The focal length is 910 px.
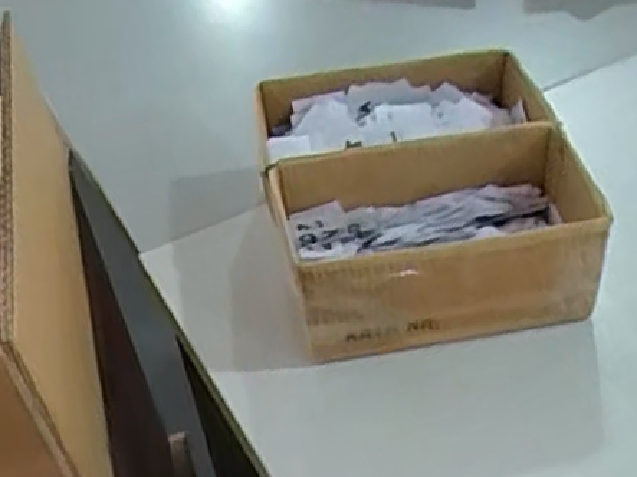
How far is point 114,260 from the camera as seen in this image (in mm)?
764

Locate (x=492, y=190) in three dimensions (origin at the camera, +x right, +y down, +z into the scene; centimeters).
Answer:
(10.2, -2.8, 53.0)

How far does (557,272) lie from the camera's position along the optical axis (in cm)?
46.7

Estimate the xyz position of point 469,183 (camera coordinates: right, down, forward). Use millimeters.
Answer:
(88, -32, 531)

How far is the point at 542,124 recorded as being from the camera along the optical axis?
0.52 m

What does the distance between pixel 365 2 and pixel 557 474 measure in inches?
17.92

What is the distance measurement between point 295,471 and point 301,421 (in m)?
0.03

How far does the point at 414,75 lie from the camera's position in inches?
22.48

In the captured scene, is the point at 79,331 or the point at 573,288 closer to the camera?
the point at 573,288

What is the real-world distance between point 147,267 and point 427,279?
0.20 metres

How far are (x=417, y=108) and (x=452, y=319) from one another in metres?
0.16

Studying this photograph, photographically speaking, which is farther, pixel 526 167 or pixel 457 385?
pixel 526 167

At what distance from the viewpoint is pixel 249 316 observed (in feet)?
1.90

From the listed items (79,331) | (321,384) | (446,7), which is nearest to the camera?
(321,384)

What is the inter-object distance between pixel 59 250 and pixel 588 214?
461 mm

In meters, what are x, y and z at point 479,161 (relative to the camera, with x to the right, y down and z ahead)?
(0.093, -0.044, 0.525)

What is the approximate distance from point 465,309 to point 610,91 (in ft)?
0.85

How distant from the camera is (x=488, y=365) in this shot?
1.582 feet

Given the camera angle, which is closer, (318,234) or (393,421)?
(393,421)

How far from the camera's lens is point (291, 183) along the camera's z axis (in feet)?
1.68

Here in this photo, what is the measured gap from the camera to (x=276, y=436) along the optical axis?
1.550ft

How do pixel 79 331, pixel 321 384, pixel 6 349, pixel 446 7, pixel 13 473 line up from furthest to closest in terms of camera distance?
pixel 79 331
pixel 446 7
pixel 321 384
pixel 13 473
pixel 6 349

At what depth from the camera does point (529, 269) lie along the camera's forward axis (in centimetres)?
46.4
